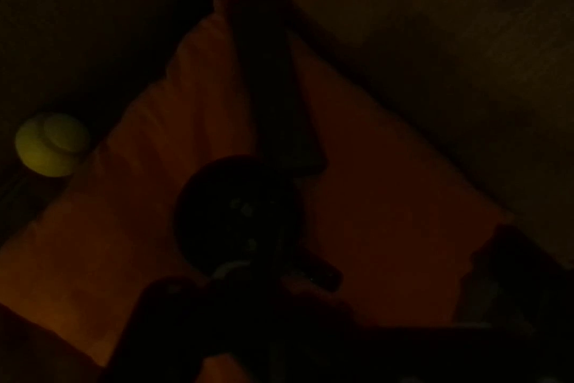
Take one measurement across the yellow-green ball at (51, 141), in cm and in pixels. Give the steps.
Physical size ≈ 6.3 cm
Edges: (36, 172), (65, 114)
Size in the image = √((65 − 36)² + (172 − 114)²) = 65 px
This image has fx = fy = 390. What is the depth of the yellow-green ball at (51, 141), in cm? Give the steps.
Depth = focal length × physical size / size in the image = 390 × 6.3 / 65 = 37.8 cm
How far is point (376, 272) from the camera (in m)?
0.38
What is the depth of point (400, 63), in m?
0.40
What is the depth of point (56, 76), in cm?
37.6
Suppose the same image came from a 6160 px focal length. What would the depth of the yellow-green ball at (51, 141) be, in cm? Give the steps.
Depth = focal length × physical size / size in the image = 6160 × 6.3 / 65 = 597.0 cm
